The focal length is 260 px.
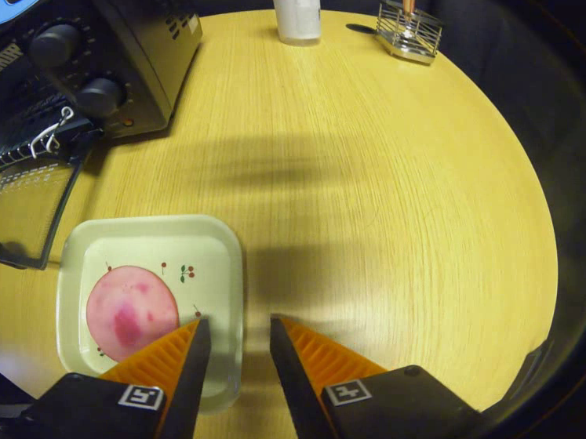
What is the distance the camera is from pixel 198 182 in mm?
195

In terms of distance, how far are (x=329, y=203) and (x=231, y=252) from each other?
0.265ft

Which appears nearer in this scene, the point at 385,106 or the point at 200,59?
the point at 385,106

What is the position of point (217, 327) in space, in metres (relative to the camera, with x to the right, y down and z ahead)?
(-0.047, 0.083, 0.151)

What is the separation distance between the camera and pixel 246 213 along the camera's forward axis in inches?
7.26

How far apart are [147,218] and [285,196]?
0.109 metres

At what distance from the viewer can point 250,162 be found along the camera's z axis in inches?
7.97

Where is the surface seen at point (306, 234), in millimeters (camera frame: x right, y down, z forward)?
(10, 12, 179)

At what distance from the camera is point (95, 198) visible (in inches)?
7.44

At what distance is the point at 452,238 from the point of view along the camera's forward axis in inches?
7.01

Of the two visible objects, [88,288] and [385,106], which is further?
[385,106]

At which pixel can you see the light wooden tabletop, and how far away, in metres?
[369,189], 0.193 metres

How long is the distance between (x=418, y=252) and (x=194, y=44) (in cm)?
35.8

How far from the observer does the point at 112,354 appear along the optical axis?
13.3 cm

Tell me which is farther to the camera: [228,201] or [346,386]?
[228,201]

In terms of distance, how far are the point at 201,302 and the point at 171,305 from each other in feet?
0.072

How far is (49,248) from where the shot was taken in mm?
121

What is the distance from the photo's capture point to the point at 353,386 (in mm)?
70

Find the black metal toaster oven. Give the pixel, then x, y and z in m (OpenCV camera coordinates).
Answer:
(94, 63), at (-0.122, -0.124, 0.100)

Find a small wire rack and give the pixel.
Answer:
(408, 28)

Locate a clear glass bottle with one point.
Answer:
(296,1)
